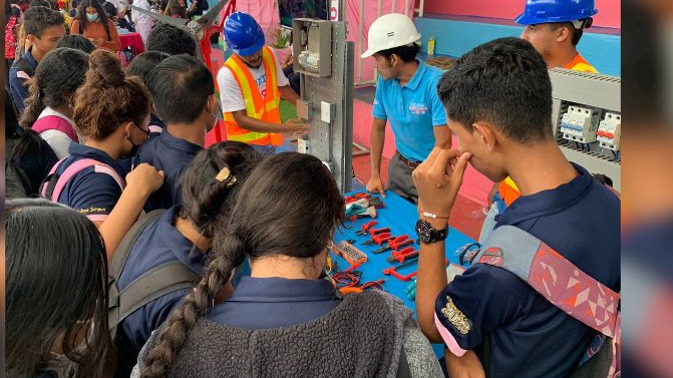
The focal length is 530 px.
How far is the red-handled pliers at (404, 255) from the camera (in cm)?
199.3
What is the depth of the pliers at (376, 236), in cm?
214.5
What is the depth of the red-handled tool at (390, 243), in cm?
209.4
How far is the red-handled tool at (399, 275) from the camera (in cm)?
188.6
